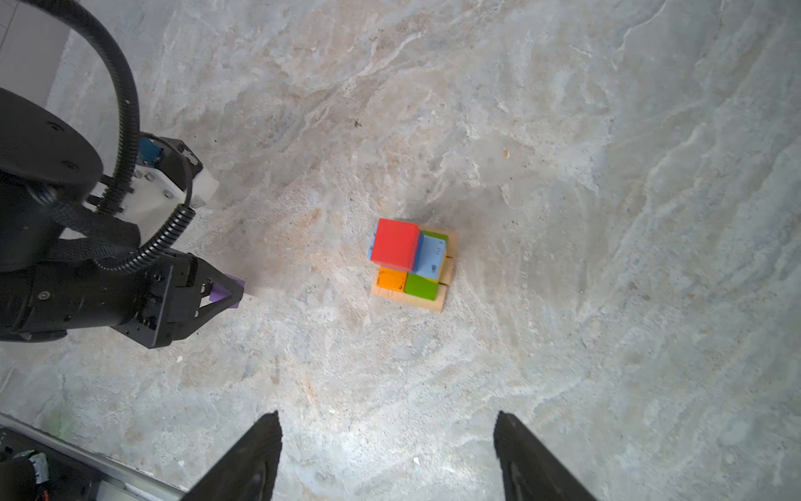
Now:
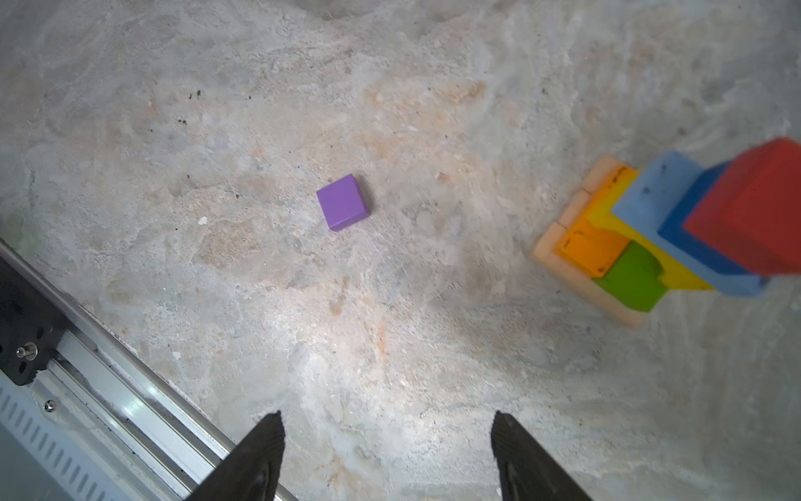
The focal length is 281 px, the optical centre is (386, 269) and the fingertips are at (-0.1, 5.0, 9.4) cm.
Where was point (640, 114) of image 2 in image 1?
[404, 191]
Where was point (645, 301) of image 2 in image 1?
[428, 294]
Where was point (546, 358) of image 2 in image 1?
[409, 352]
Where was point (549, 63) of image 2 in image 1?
[348, 184]
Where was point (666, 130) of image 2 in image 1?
[420, 193]
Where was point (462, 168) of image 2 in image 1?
[322, 259]
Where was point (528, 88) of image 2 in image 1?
[342, 201]
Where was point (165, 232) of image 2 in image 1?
[157, 377]
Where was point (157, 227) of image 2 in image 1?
[151, 376]
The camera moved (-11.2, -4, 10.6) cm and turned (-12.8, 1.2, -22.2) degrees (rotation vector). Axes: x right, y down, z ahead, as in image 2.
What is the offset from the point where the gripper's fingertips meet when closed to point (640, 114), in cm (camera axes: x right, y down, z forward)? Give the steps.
Match in image 1: (404, 191)
Lens distortion: small
Corrected for the turn = (404, 191) rotated by (12.8, -1.2, 22.2) degrees = (443, 133)
Parallax in x = 443 - 640 = -197 px
Pixels from centre = 443 - 386 = 57 px
Depth = (focal length * move right - pixels from centre * move ahead) / parallax = (281 * (-11.2) - 57 * 10.6) / (-197) = (-3147.2 - 604.2) / (-197) = -3751.4 / (-197) = 19.0 cm
Right of the camera ≈ 17.2 cm
Down from the camera ≈ -9.9 cm
From the fingertips = (right, down, depth) - fingertips = (17.2, -9.9, 19.0) - (-0.1, 5.0, 9.4) = (17.3, -14.9, 9.6) cm
Would closing now pinch that exact spot? no
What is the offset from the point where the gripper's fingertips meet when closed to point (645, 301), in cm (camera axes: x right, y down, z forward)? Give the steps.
Match in image 1: (428, 294)
Lens distortion: small
Corrected for the turn = (428, 294) rotated by (12.8, -1.2, 22.2) degrees = (422, 245)
Parallax in x = 422 - 645 = -223 px
Pixels from centre = 422 - 386 = 36 px
Depth = (focal length * move right - pixels from centre * move ahead) / parallax = (281 * (-11.2) - 36 * 10.6) / (-223) = (-3147.2 - 381.6) / (-223) = -3528.8 / (-223) = 15.8 cm
Right of the camera ≈ 14.6 cm
Down from the camera ≈ 1.6 cm
From the fingertips = (right, down, depth) - fingertips = (14.6, 1.6, 15.8) - (-0.1, 5.0, 9.4) = (14.7, -3.4, 6.4) cm
Would closing now pinch that exact spot? no
